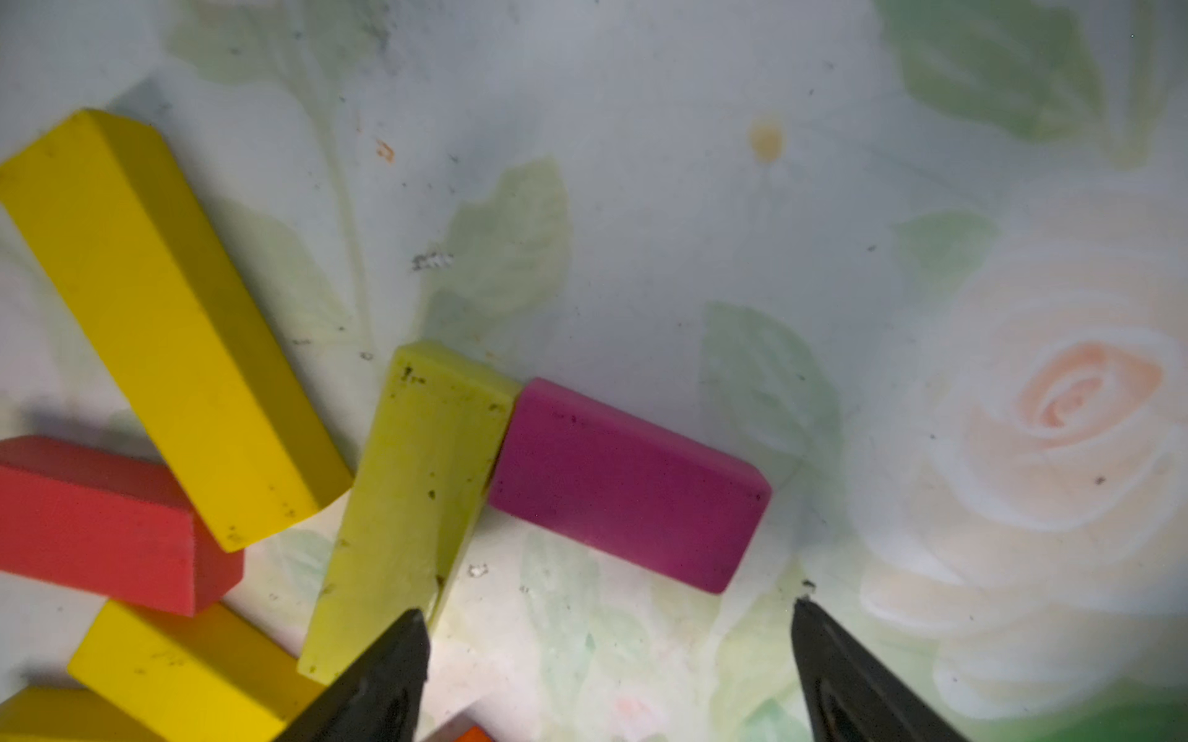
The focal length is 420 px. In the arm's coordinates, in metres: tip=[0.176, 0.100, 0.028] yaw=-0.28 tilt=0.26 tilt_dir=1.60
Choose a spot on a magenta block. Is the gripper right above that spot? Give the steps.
Magenta block: pixel (626, 486)
Spot straight below the gripper: (604, 560)
Error right in the image ≈ 0.006 m
Error up in the image ≈ 0.028 m
Image right, in the arm's axes = (cos(yaw), sin(yaw)) = (cos(-0.28), sin(-0.28)) = (0.961, -0.276)
Image up, in the arm's axes = (-sin(yaw), cos(yaw)) = (0.276, 0.961)
Move = error right · image right + error up · image up = 0.006 · (0.961, -0.276) + 0.028 · (0.276, 0.961) = (0.013, 0.025) m
New position = tip + move = (0.176, 0.100) + (0.013, 0.025) = (0.189, 0.125) m
Distance to move = √(0.013² + 0.025²) = 0.028 m
Lined up (within 0.02 m)? 0.028 ≥ 0.02, so no
